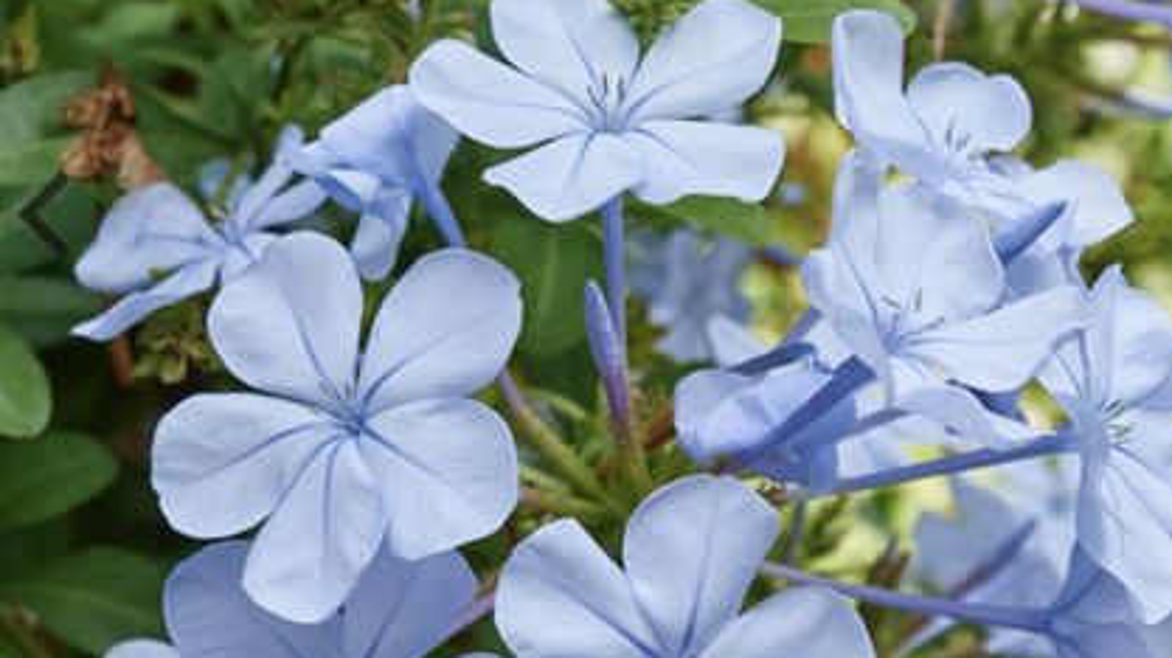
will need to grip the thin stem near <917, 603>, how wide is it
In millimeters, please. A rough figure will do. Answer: 2 millimetres
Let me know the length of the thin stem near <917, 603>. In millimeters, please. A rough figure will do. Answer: 31 millimetres
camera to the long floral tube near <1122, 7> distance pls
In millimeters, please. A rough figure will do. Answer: 389 millimetres
